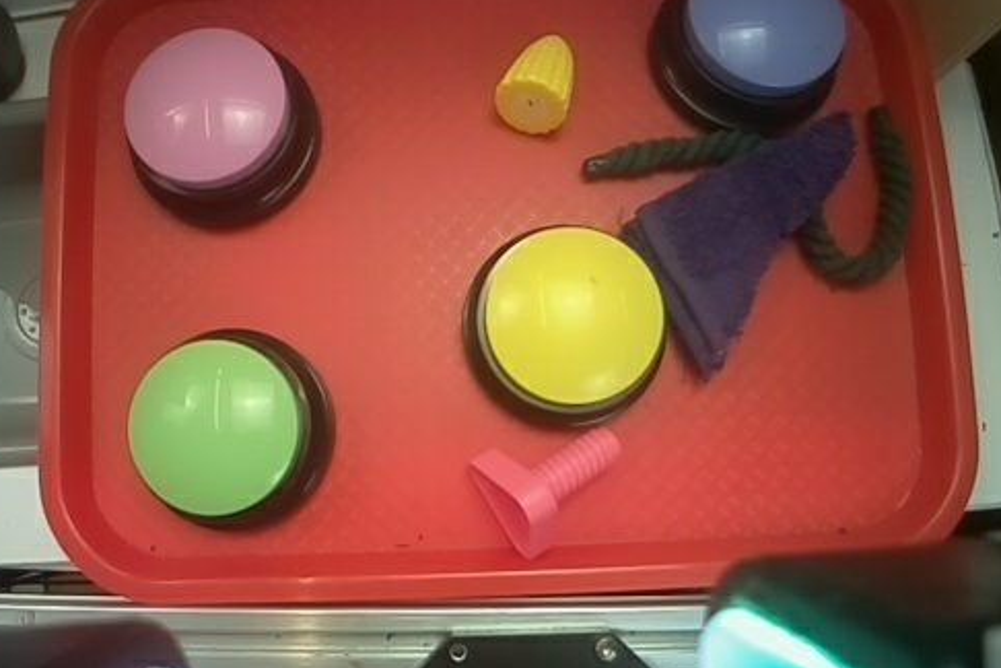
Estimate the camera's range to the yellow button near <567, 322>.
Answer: 272 mm
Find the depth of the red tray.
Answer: 295 mm
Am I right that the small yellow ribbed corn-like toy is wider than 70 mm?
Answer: No
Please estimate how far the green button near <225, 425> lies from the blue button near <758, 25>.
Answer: 278 mm
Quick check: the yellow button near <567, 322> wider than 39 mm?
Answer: Yes
